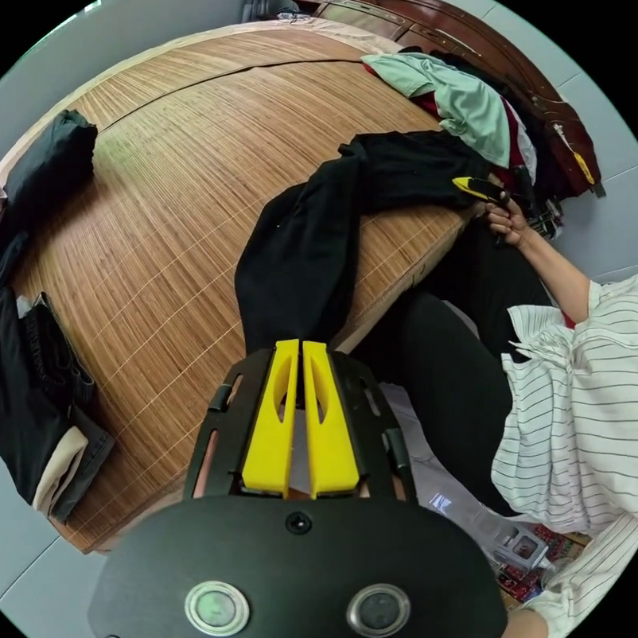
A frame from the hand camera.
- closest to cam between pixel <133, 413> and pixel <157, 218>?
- Pretty sure it's pixel <133, 413>.
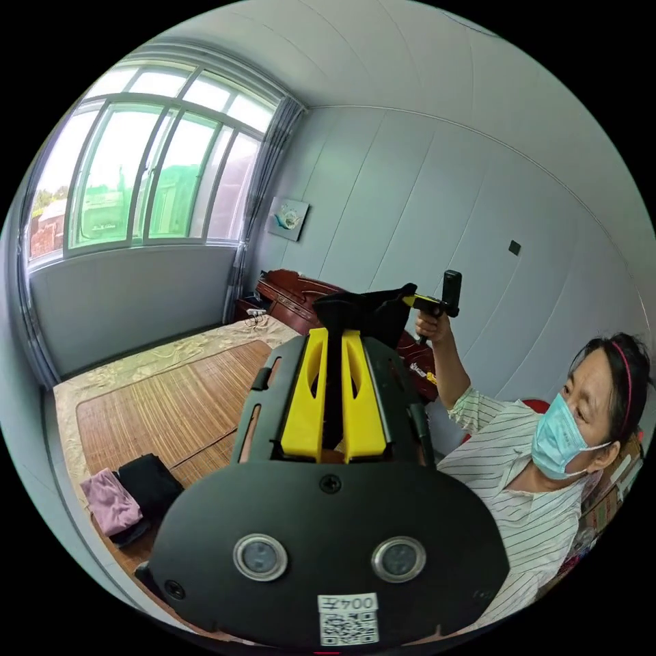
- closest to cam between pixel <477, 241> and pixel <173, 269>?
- Pretty sure it's pixel <477, 241>.
